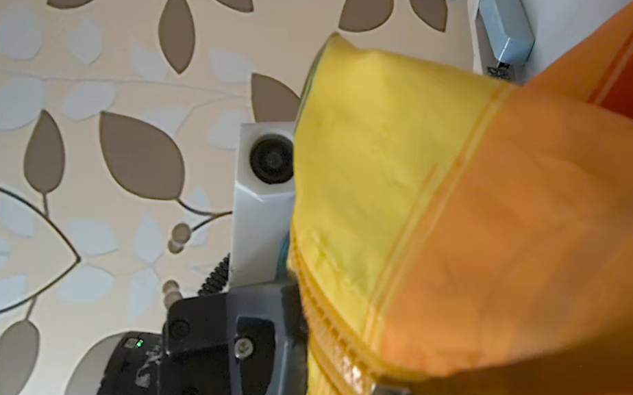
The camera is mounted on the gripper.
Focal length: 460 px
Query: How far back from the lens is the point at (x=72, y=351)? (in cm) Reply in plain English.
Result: Measured from the camera, the point at (x=72, y=351) is 71.8 cm away.
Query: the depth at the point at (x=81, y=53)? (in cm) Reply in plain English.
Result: The camera sees the point at (x=81, y=53) at a depth of 73.0 cm.
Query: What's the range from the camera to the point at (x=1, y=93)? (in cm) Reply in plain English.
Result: The distance from the camera to the point at (x=1, y=93) is 73.1 cm.
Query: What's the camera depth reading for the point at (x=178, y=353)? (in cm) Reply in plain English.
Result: The range from the camera to the point at (x=178, y=353) is 21.3 cm.
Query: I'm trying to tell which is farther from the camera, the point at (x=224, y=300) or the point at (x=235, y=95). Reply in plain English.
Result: Of the two, the point at (x=224, y=300) and the point at (x=235, y=95), the farther is the point at (x=235, y=95).
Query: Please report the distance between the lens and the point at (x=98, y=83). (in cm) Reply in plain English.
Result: Measured from the camera, the point at (x=98, y=83) is 72.7 cm away.
